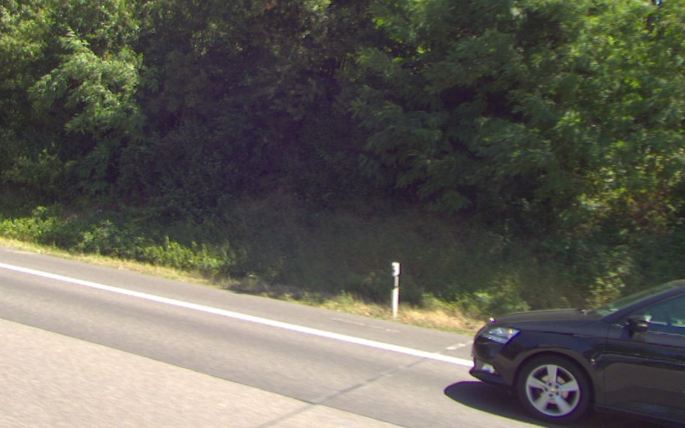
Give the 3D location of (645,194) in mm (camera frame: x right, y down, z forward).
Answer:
(6884, -425, 17148)

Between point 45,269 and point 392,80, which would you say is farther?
point 392,80

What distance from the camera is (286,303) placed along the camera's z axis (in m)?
13.4

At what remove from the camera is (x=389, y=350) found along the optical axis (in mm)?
9988

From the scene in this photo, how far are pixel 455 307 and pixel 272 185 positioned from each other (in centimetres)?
731

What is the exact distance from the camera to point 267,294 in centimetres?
1457

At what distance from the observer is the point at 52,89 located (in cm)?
2129

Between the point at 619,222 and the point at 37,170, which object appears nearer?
the point at 619,222

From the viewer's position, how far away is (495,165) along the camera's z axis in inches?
716

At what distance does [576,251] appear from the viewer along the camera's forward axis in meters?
16.4

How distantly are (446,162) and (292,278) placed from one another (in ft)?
15.3

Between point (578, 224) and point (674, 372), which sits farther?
point (578, 224)

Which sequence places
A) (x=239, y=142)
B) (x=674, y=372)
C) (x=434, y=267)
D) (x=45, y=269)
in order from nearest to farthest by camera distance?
(x=674, y=372)
(x=45, y=269)
(x=434, y=267)
(x=239, y=142)

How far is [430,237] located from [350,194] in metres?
2.77

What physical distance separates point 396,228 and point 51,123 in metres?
12.9

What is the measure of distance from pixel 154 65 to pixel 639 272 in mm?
15951

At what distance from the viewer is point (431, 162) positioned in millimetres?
17538

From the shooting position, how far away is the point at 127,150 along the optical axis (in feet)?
72.7

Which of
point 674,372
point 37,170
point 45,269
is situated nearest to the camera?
point 674,372

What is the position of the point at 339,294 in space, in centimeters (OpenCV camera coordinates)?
(-10, 173, 1550)

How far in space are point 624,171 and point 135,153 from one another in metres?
14.1

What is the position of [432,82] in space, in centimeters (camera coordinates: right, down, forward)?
(218, -316, 1762)

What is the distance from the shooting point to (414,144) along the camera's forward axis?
721 inches
